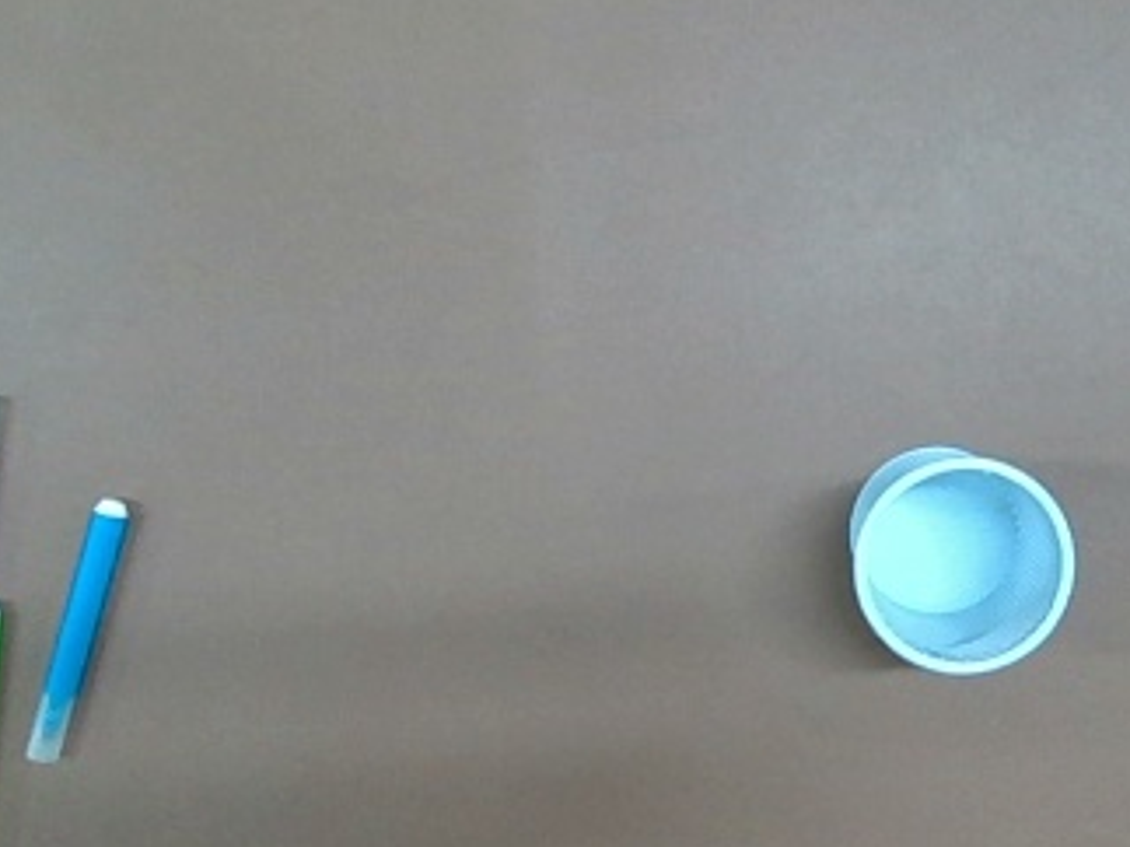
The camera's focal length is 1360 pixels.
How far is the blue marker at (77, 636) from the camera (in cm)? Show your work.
Real size ~ 13.3 cm
Endpoints: (45, 760), (113, 503)
Size in pixels = sqrt((113 - 45)**2 + (760 - 503)**2) = 266 px
Distance from the camera = focal length * real size / size in pixels = 1360 * 13.3 / 266 = 68.0 cm
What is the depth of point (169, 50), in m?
0.624
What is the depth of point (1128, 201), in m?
0.630
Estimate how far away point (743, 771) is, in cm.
65.9
